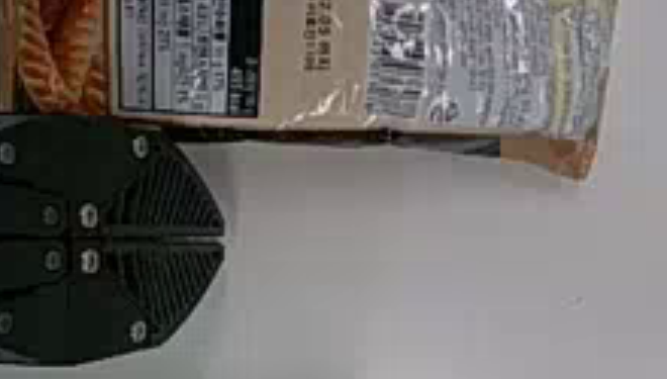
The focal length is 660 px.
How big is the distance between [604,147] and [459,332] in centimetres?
11.2

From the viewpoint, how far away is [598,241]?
290 millimetres

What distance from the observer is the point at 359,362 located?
237 millimetres

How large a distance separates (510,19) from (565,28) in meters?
0.028

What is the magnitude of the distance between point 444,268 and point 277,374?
0.247 feet

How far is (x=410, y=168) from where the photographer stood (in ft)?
0.807

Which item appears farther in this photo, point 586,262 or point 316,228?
point 586,262

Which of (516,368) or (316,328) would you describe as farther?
(516,368)

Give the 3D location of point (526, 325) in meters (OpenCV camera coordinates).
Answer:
(0.082, 0.058, 0.271)

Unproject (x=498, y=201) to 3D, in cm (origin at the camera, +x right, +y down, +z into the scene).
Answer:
(6.8, 0.5, 26.5)

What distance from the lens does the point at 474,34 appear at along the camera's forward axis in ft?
0.680

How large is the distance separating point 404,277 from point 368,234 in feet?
0.075

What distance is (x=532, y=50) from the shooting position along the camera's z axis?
22.1cm

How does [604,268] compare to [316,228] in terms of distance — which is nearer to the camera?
[316,228]

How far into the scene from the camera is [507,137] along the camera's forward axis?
0.231 meters

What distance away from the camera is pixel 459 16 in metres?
0.205

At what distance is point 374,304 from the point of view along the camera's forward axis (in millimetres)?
240

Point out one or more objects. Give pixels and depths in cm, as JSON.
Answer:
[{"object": "bag", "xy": [335, 10], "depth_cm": 18.8}]
